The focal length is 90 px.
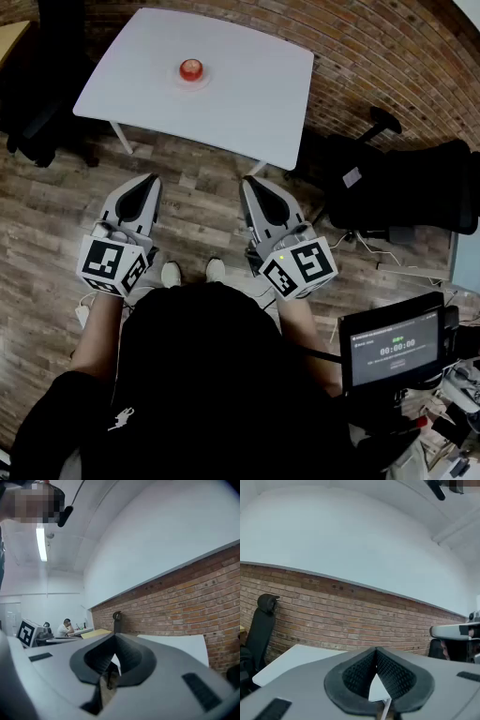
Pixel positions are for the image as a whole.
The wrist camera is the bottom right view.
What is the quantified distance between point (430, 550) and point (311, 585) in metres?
1.927

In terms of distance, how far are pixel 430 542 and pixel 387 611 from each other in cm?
168.1

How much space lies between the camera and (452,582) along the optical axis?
4.282 feet

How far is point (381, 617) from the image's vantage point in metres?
1.004

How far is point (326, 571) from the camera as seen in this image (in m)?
0.807

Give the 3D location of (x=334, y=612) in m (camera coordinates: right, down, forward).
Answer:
(-0.258, 0.121, 0.910)

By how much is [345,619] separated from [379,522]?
134.6 centimetres

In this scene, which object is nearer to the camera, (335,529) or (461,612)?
(335,529)

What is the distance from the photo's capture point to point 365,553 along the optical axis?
916mm

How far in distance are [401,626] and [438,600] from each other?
0.769 metres

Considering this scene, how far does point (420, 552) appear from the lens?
3.778ft

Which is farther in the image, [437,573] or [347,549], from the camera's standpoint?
[437,573]

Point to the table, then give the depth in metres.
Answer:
(299, 658), 0.538 metres

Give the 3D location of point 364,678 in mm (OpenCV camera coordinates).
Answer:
(1, 80, 75)

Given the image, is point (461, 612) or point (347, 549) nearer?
point (347, 549)

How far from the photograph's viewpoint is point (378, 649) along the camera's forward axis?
9.5cm

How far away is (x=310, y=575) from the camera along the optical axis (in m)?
0.913

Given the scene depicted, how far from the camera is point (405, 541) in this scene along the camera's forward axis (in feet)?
3.622
